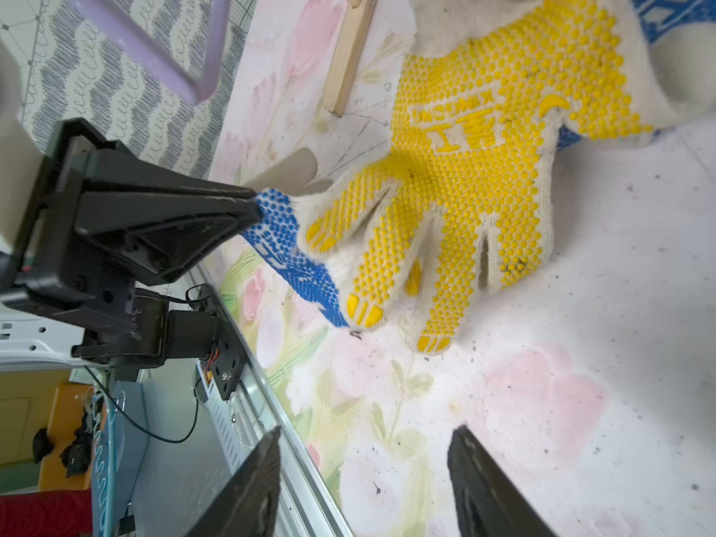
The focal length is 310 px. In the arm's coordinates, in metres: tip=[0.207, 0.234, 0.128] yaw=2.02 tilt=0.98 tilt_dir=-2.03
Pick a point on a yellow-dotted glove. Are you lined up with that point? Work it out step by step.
Yellow-dotted glove: at (451, 197)
Where the gripper would land, going straight down: (503, 406)
Offset right in the picture: about 0.000 m
Offset up in the picture: about 0.104 m
Picture right, in the arm's axes = (cos(yaw), sin(yaw)) = (cos(2.02), sin(2.02)) = (-0.434, 0.901)
Picture up, in the arm's axes = (-sin(yaw), cos(yaw)) = (-0.901, -0.434)
Move = offset right * picture right + offset up * picture up = 0.000 * (-0.434, 0.901) + 0.104 * (-0.901, -0.434) = (-0.094, -0.045) m
Target = tip + move = (0.207, 0.234) + (-0.094, -0.045) = (0.113, 0.189) m
Length of the move = sqrt((-0.094)^2 + (-0.045)^2) = 0.104 m
Lined up (within 0.02 m)? 0.104 >= 0.02, so no
